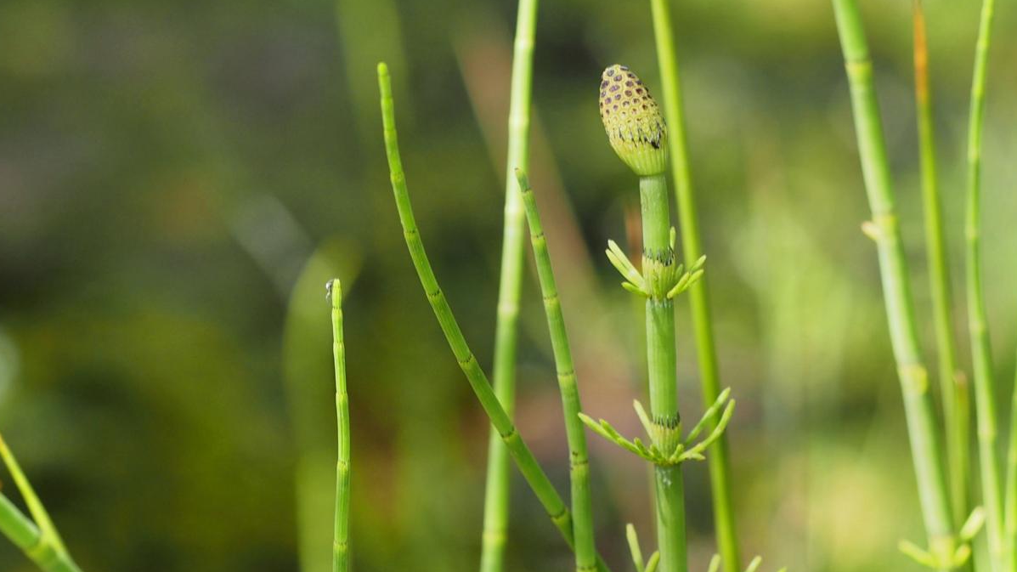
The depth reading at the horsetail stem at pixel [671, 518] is 10.6 inches.
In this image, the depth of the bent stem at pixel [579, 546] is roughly 11.0 inches.
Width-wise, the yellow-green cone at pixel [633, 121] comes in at 0.4 inches.
